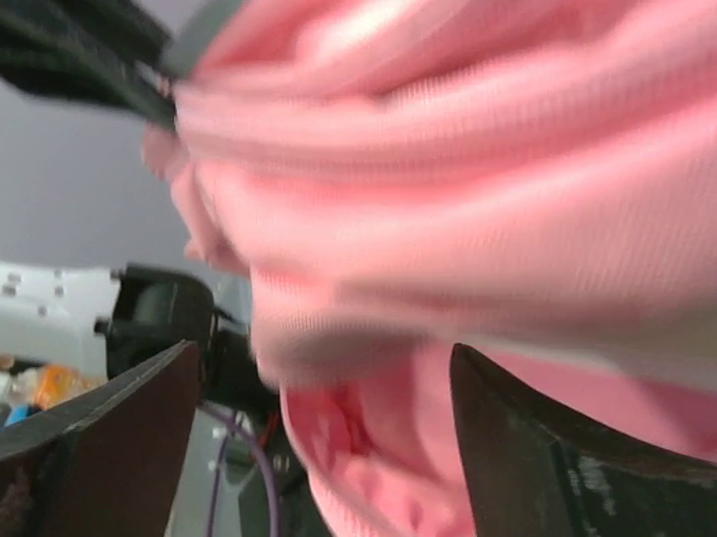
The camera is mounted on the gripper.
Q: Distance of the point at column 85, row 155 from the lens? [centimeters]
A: 60.2 centimeters
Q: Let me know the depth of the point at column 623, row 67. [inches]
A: 4.0 inches
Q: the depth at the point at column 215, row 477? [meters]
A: 0.486 meters
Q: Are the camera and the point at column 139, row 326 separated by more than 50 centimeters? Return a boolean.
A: False
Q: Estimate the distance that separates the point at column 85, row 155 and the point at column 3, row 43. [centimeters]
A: 47.0 centimeters
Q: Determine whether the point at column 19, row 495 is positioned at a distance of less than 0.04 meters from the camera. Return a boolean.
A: False
